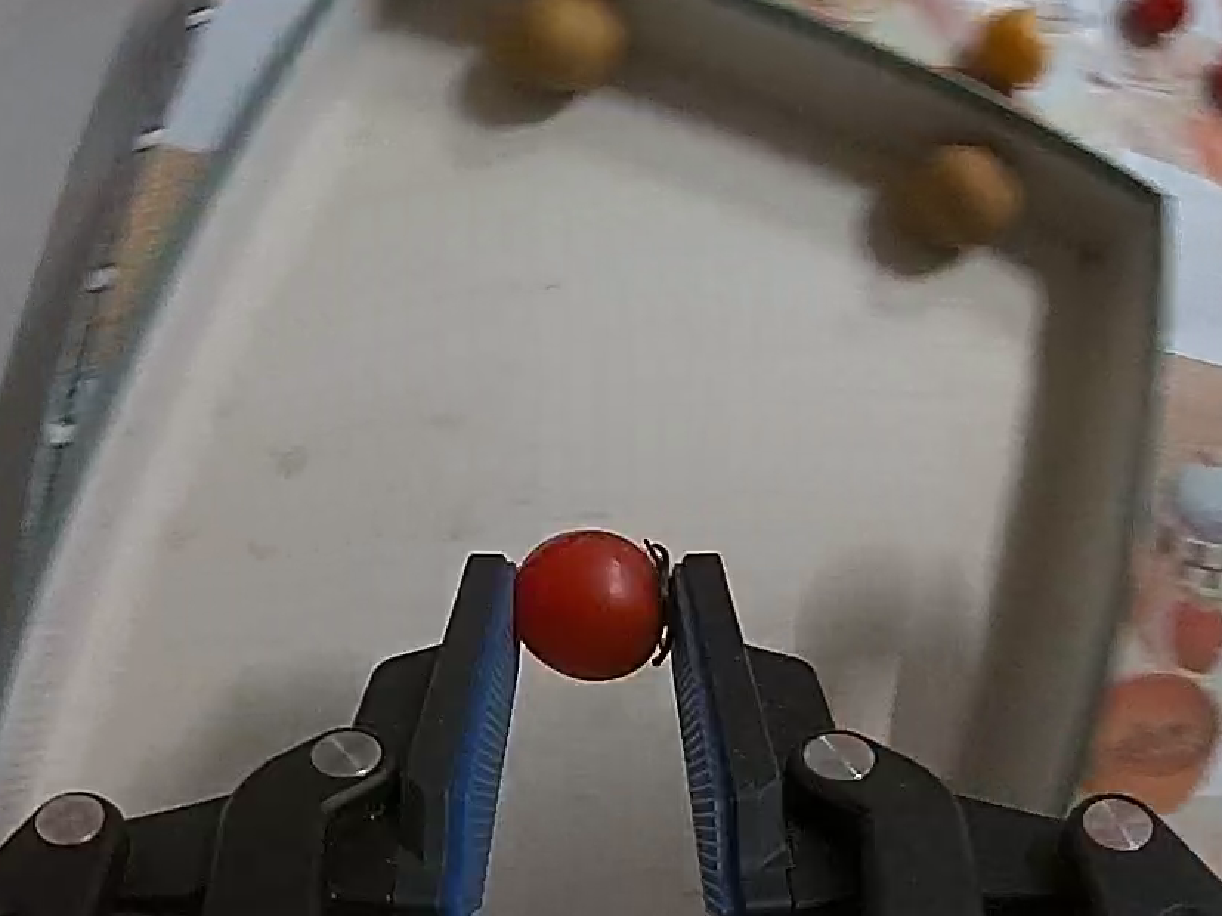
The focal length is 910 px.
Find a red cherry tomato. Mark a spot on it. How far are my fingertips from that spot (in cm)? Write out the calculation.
Where the fingertips would meet: at (594, 583), depth ≈ 13.1 cm
Red cherry tomato: at (590, 588), depth ≈ 11.5 cm
Forward = object depth - fingertip depth = 11.5 - 13.1 = -1.6 cm
Right of the fingertips ≈ 0.0 cm
Down from the fingertips ≈ -0.3 cm
Total distance = √(forward² + right² + down²) = √((-1.6)² + 0.0² + (-0.3)²) = 1.6 cm
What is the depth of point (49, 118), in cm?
81.2
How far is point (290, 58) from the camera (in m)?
0.185
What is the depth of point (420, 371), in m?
0.199
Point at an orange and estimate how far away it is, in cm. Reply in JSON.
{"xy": [1001, 55], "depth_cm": 23.2}
